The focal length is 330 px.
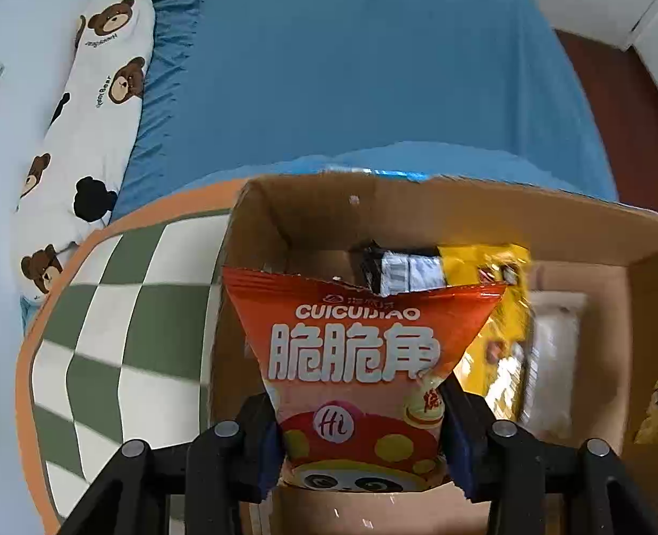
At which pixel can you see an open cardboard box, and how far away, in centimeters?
[644, 259], 19.0 centimeters

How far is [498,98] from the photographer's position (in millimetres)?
577

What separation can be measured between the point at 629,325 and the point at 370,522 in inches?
11.34

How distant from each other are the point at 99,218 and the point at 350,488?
2.640ft

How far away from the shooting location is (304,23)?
0.681 meters

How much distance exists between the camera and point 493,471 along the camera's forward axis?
0.058 meters

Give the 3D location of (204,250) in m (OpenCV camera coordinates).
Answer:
(-0.101, -0.014, 0.252)

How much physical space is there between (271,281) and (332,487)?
6.6 centimetres

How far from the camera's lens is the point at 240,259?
15.0 cm

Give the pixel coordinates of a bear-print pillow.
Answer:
(88, 131)

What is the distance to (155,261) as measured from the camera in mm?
264

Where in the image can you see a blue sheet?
(361,67)

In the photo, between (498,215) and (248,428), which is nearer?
(248,428)

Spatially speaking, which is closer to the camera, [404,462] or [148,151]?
[404,462]

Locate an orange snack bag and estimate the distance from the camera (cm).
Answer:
[361, 350], 8.2 cm

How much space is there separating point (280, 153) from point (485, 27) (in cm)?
62.7

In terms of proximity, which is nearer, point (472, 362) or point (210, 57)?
point (472, 362)

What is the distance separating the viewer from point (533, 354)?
18.7 cm

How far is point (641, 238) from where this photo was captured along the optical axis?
0.515 ft

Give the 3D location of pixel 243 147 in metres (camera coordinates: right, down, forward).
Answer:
(-0.186, -0.254, 0.652)

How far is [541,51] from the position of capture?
1.888 feet
